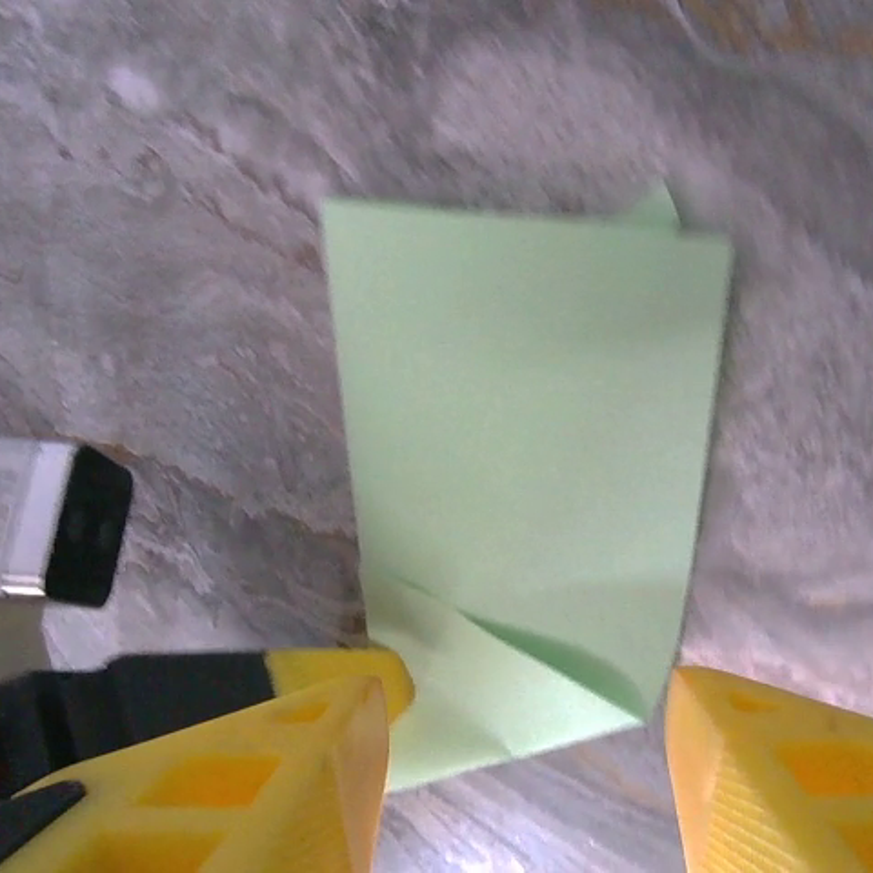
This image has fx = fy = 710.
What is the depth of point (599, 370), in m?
0.144
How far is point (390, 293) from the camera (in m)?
0.177
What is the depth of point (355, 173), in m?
0.174
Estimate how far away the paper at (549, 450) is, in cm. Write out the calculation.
Physical size: about 12.3 cm
Endpoints: (523, 217), (582, 739)
Apparent size = sqrt((582 - 523)^2 + (739 - 217)^2) = 525 px
Depth = focal length * physical size / apparent size = 710 * 12.3 / 525 = 16.6 cm
